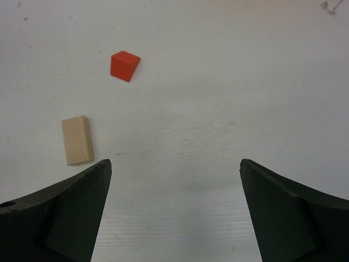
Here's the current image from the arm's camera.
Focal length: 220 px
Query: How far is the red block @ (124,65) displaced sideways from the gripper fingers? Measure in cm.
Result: The left-right offset of the red block @ (124,65) with respect to the end effector is 6.8 centimetres left.
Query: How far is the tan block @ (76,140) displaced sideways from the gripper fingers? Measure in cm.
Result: The left-right offset of the tan block @ (76,140) with respect to the end effector is 12.4 centimetres left.
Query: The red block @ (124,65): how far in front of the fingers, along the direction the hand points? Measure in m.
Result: Measured along the approach axis, the fingertips are short of the red block @ (124,65) by 0.158 metres.
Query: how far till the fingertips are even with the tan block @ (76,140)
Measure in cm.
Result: Measured along the approach axis, the fingertips are short of the tan block @ (76,140) by 8.1 centimetres.
